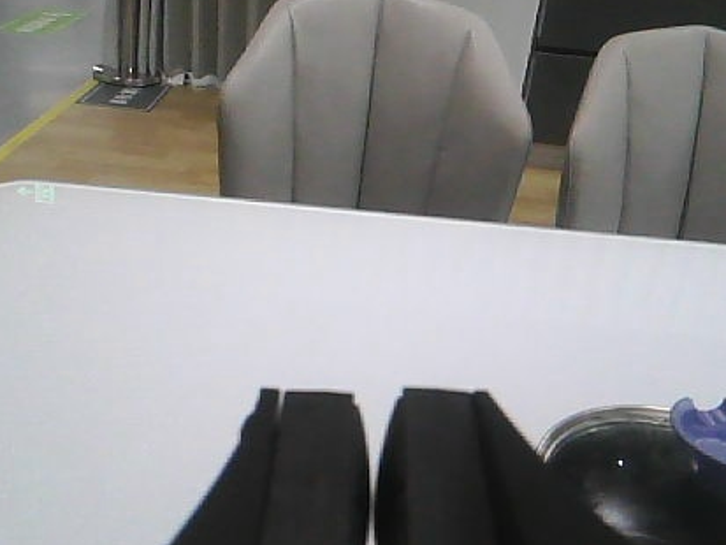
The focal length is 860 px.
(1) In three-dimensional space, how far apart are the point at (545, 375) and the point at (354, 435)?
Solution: 61.0 cm.
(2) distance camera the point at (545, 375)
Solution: 69.1 cm.
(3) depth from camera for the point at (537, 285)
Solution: 83.1 cm.
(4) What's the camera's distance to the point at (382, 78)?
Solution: 140.4 cm.
